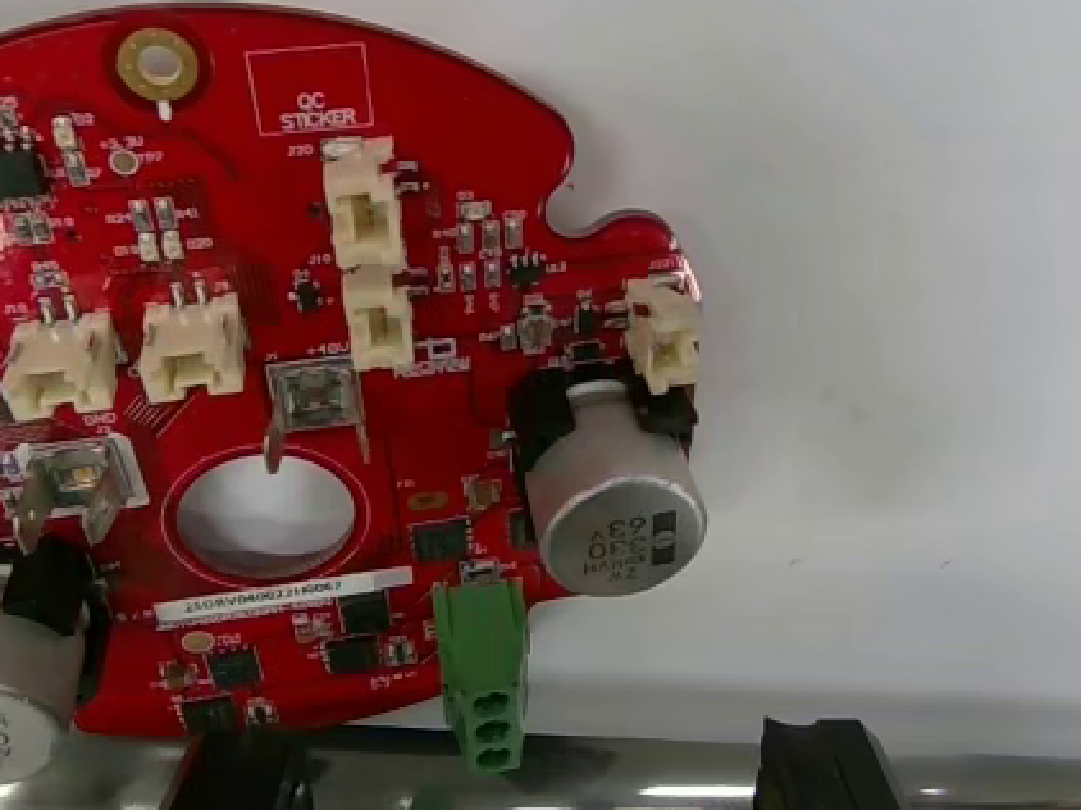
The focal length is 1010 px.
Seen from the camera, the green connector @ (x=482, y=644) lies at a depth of 4.4 inches.
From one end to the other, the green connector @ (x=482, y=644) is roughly 0.8 inches.
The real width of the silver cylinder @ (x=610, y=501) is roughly 0.6 inches.
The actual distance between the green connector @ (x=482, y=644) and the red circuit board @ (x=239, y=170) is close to 2.3 inches.
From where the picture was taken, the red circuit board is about 3.3 inches away.
